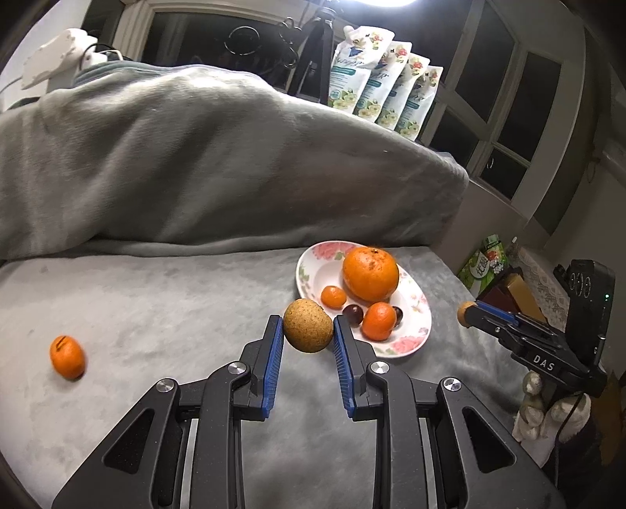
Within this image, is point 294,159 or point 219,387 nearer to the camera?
point 219,387

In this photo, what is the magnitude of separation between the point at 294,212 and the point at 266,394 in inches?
10.34

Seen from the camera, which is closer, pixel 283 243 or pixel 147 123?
pixel 147 123

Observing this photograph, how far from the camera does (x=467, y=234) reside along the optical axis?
58.4cm

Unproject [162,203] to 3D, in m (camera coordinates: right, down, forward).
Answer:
(-0.164, -0.063, 0.229)

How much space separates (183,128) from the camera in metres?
0.18

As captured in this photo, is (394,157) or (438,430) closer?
(438,430)

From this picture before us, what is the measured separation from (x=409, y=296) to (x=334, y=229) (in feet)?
0.49

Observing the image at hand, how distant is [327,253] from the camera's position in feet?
1.03

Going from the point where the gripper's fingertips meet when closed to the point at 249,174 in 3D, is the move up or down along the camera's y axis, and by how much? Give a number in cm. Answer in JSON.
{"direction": "up", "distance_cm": 12.7}

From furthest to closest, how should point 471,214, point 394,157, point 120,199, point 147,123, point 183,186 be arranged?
point 471,214 → point 394,157 → point 183,186 → point 120,199 → point 147,123

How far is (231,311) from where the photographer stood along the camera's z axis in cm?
22.8

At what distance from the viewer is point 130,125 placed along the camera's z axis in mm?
150

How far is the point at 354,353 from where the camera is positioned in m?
0.09

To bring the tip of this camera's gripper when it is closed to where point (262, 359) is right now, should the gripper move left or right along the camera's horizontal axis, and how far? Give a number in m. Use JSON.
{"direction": "left", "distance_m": 0.017}

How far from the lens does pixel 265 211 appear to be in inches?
11.32

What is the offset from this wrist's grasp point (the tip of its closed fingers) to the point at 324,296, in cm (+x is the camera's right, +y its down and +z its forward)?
(1.8, 0.6, 13.4)

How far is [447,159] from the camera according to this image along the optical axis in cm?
40.9

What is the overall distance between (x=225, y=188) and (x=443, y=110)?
58.47 inches

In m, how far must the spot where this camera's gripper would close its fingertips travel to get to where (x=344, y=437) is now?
0.12

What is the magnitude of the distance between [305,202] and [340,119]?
0.12 metres

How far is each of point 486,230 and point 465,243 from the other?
0.11 meters

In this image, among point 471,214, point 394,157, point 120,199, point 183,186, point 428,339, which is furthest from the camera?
point 471,214

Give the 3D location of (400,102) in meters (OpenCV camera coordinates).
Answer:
(0.203, -0.345, 0.418)

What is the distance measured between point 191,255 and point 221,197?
83mm

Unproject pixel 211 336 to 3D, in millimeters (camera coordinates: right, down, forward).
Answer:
(-89, 70, 200)

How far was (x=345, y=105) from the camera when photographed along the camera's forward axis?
15.70 inches
